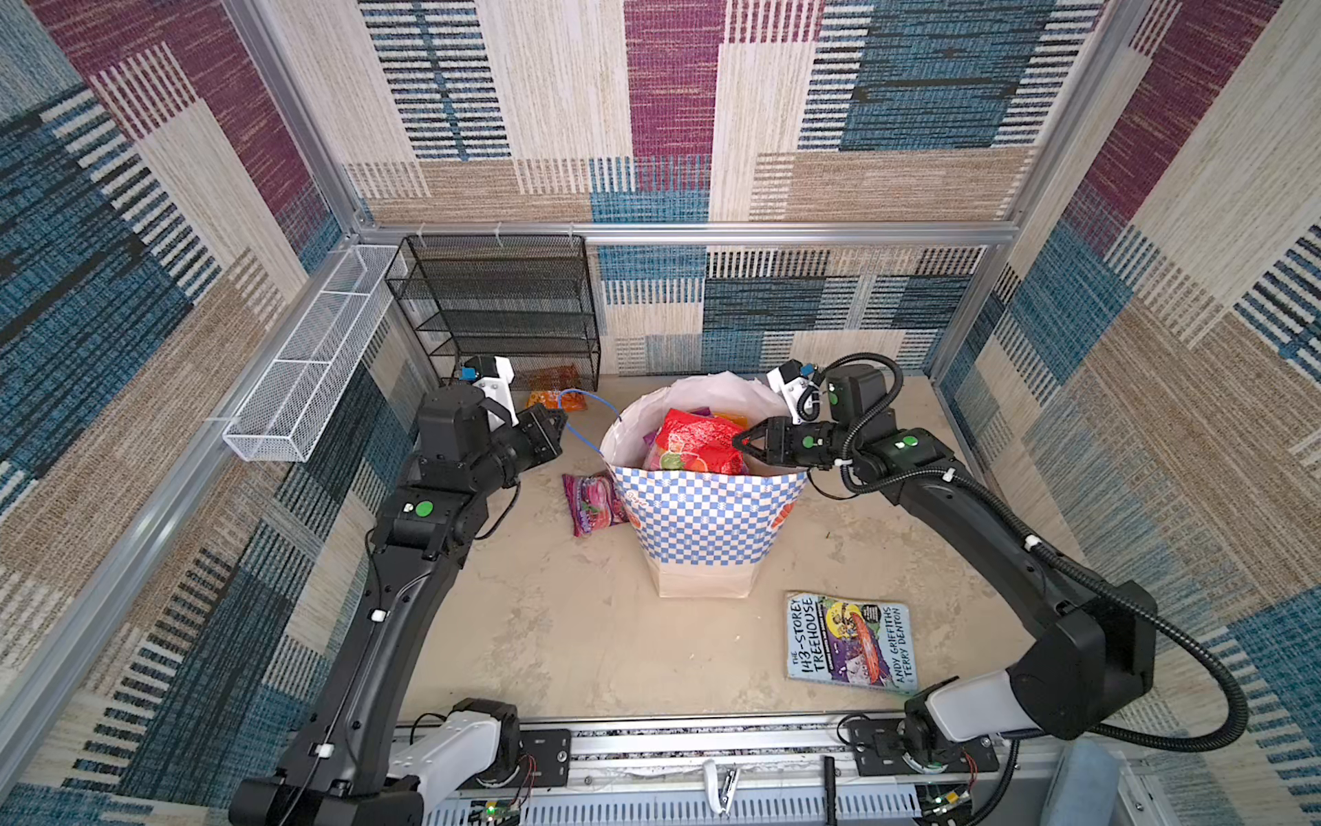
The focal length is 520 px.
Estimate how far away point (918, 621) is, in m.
0.88
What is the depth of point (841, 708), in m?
0.79
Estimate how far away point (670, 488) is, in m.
0.75
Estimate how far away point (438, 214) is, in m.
0.95
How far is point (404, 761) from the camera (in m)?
0.49
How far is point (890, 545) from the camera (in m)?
0.97
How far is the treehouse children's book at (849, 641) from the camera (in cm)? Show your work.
Opposite edges: (786, 635), (912, 647)
Actual size ≈ 19.7 cm
Size in pixels = √((912 - 786)² + (647 - 635)²) = 127 px
Depth = focal length · actual size / size in pixels = 520 · 19.7 / 127 = 80.7 cm
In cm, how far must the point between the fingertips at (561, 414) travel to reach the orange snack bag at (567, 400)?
46.8
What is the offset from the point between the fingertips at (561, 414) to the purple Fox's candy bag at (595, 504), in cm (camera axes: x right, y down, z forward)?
0.9, 16.2, 27.1
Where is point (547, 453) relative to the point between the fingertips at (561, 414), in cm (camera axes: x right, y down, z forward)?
0.3, 4.9, -9.9
